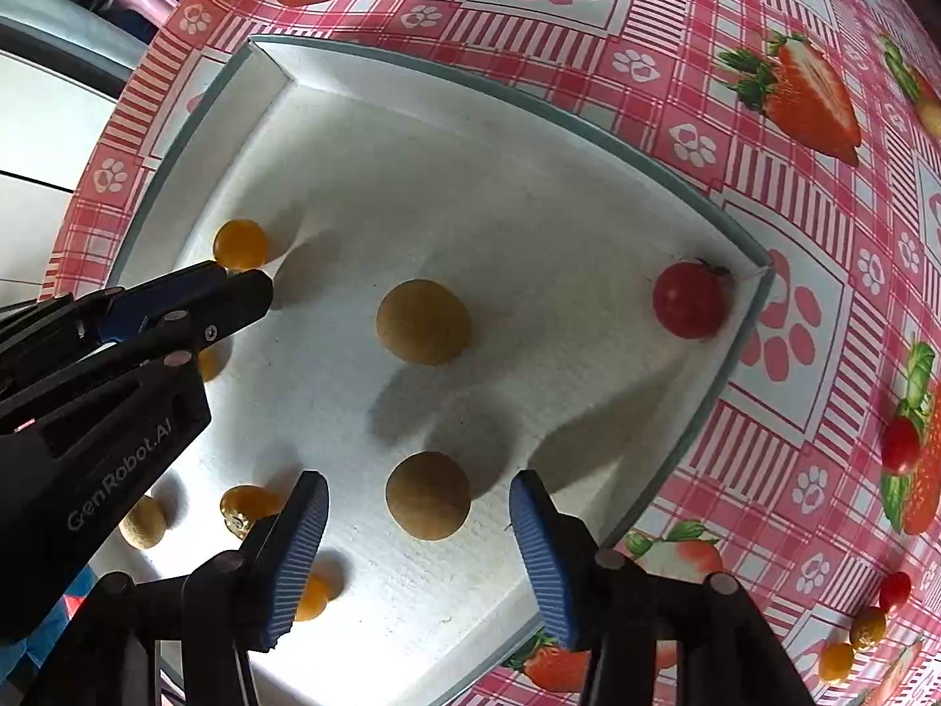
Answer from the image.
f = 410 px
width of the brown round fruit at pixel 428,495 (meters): 0.026
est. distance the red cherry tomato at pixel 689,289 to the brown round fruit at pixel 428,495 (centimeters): 9.5
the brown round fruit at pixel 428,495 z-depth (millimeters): 113
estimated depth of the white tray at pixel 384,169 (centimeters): 13.8
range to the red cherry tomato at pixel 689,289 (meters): 0.096
